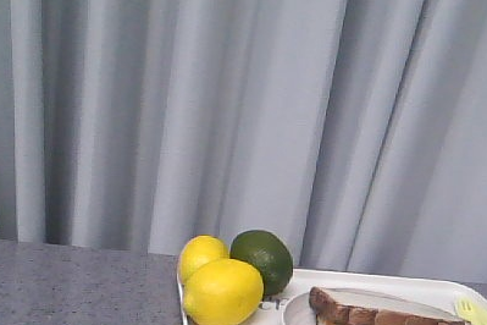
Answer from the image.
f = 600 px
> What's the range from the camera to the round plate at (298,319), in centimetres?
about 61.3 centimetres
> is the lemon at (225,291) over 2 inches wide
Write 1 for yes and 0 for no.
1
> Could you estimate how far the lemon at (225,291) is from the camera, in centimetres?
about 54.6 centimetres
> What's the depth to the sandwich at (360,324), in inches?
about 20.8 inches
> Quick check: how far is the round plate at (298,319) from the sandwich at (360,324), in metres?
about 0.101 metres
